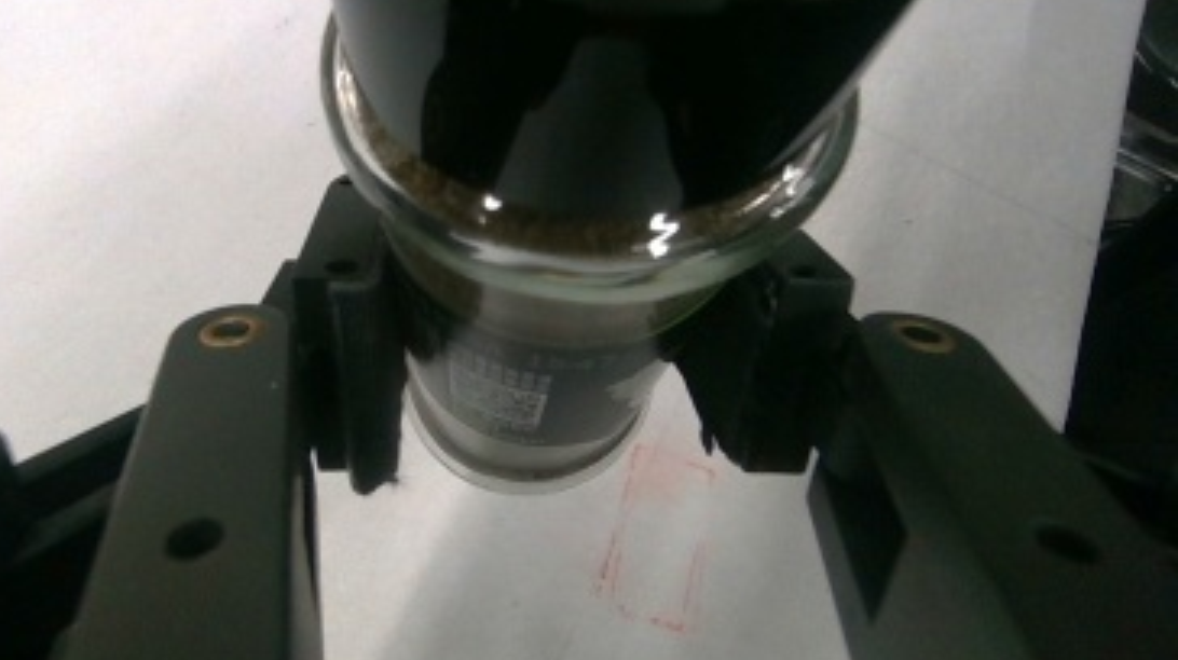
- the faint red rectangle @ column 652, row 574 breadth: 2.4 centimeters.
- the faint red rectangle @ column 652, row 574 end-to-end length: 4.5 centimeters.
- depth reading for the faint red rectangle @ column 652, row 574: 18.4 centimeters.
